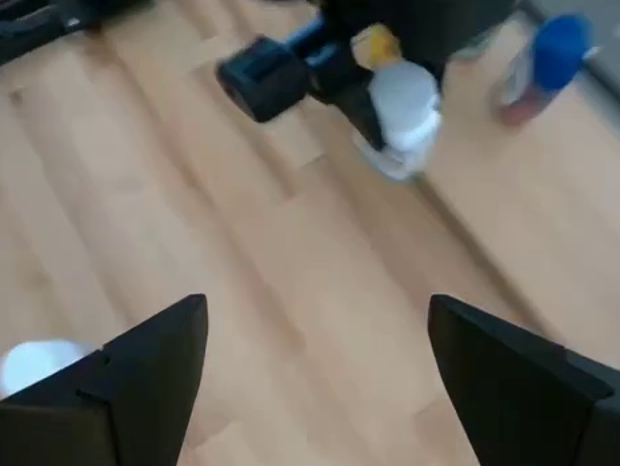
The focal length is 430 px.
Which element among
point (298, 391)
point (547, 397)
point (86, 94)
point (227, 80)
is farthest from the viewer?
point (86, 94)

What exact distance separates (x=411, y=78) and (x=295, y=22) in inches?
12.99

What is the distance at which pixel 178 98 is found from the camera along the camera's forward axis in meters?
0.495

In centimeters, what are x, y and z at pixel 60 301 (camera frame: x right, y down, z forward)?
(-24.9, 6.8, 41.6)

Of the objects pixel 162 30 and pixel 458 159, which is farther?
pixel 162 30

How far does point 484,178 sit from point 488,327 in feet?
1.252

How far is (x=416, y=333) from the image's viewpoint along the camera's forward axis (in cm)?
43.0

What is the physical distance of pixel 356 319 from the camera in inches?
16.92

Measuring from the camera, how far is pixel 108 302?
0.419 metres

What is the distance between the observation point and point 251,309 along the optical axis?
42.6cm

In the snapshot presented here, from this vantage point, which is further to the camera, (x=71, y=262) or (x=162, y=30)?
(x=162, y=30)

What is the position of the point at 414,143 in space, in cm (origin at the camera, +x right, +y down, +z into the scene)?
(6.6, -5.7, 28.0)

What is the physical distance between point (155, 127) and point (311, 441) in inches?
14.46

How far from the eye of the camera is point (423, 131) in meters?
0.277

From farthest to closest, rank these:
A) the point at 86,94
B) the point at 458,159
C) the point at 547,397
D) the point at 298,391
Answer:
1. the point at 86,94
2. the point at 458,159
3. the point at 298,391
4. the point at 547,397

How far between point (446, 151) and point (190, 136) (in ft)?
0.902

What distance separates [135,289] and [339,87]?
0.304 m

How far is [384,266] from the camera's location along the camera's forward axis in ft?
1.472

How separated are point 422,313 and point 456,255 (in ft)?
0.237

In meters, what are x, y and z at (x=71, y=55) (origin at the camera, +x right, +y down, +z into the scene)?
(-0.289, -0.215, 0.505)

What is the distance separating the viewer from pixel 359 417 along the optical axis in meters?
0.402

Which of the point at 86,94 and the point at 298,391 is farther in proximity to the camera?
the point at 86,94

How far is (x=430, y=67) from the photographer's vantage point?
0.268 metres
